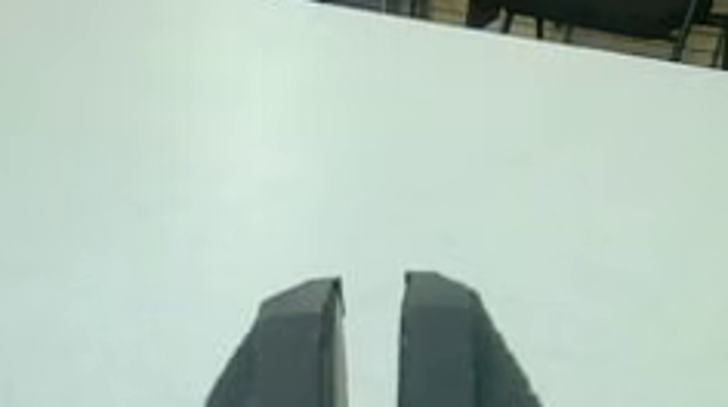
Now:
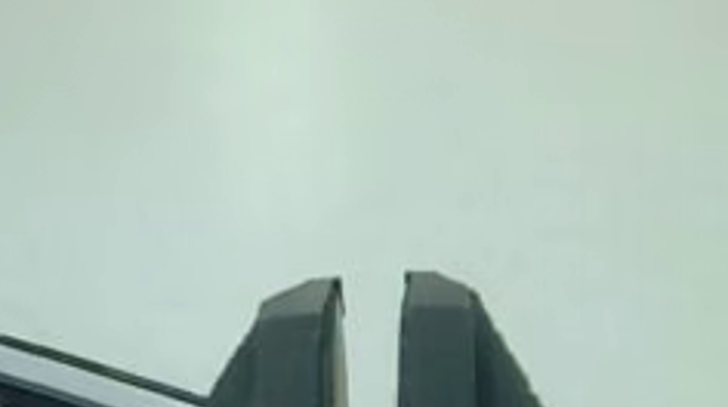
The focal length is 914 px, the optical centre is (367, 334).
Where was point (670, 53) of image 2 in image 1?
[646, 177]
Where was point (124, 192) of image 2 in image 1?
[121, 280]
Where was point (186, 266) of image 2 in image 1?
[179, 361]
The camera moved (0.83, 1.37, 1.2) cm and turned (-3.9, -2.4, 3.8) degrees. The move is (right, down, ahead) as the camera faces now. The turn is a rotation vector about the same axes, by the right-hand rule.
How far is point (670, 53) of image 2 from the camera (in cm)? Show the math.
In image 1: (646, 177)
Lens distortion: small
Without the rotation = (646, 177) rotated by (3.9, 2.4, -3.8) degrees = (679, 89)
Shift in y = 89 - 53 = 36 px
Pixels from centre = 89 - 334 = -245 px
Depth = (focal length × move down - pixels from centre × move ahead) / shift = (914 × 1.37 - (-245) × 1.2) / 36 = (1252.18 - (-294)) / 36 = 1546.18 / 36 = 42.9 cm
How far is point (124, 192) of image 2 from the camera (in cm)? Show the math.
In image 1: (121, 280)
Lens distortion: small
Without the rotation = (121, 280) rotated by (3.9, 2.4, -3.8) degrees = (155, 233)
Shift in y = 233 - 192 = 41 px
Pixels from centre = 233 - 334 = -101 px
Depth = (focal length × move down - pixels from centre × move ahead) / shift = (914 × 1.37 - (-101) × 1.2) / 41 = (1252.18 - (-121.2)) / 41 = 1373.38 / 41 = 33.5 cm
